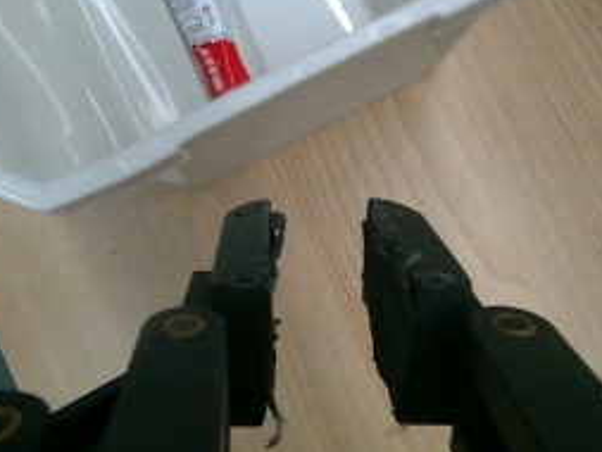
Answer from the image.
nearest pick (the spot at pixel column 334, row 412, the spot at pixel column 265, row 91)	spot at pixel column 265, row 91
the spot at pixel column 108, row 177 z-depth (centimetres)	14
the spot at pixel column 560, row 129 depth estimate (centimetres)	25
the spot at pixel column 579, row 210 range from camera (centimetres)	25
